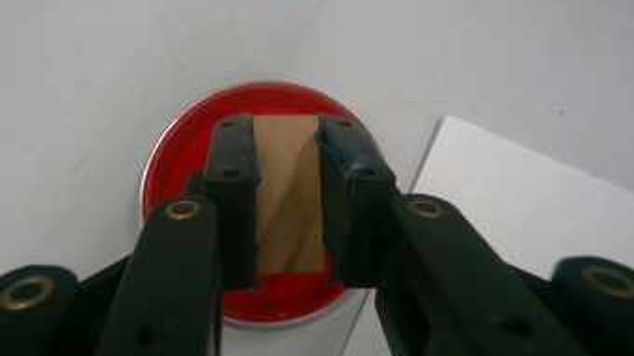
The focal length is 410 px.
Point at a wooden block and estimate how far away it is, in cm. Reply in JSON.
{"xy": [289, 239], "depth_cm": 9.8}
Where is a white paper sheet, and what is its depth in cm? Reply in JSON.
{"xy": [547, 213], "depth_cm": 13.5}
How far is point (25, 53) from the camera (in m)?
0.160
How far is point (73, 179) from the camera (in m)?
0.146
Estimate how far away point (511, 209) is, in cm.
13.6
